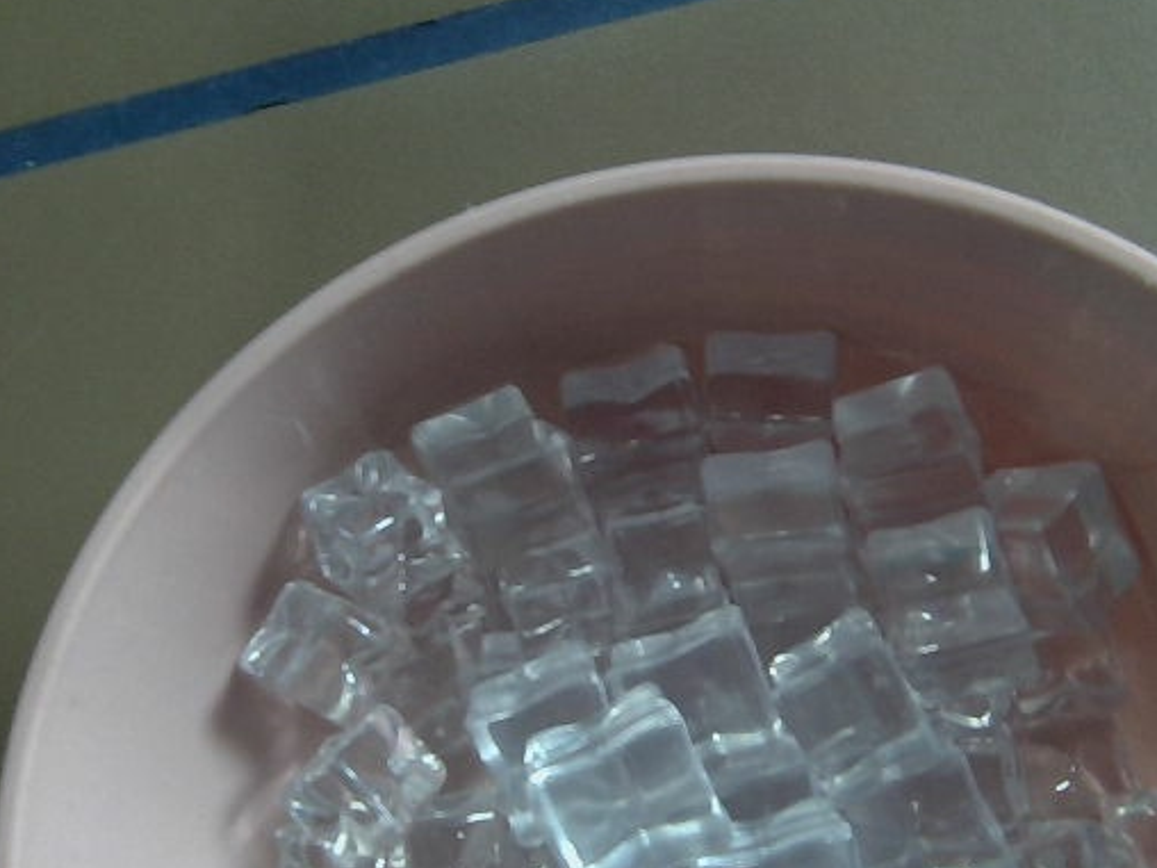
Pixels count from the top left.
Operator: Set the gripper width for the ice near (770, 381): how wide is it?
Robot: 22 millimeters.
